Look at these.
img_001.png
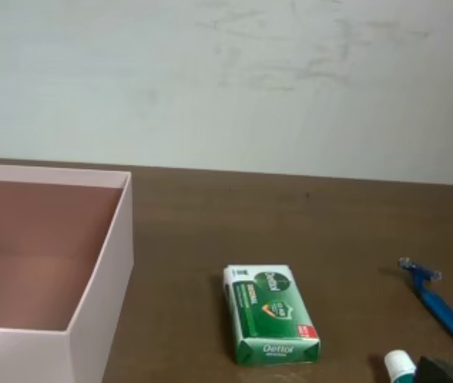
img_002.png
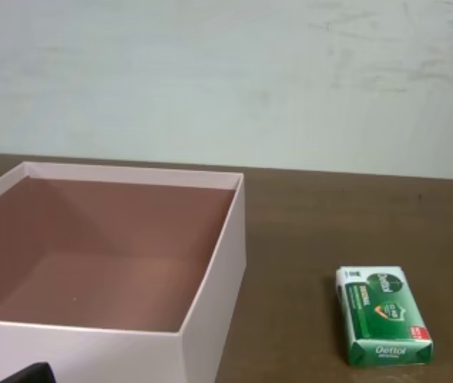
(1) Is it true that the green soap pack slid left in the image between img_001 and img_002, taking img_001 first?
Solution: No
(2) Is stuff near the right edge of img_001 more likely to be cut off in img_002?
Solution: Yes
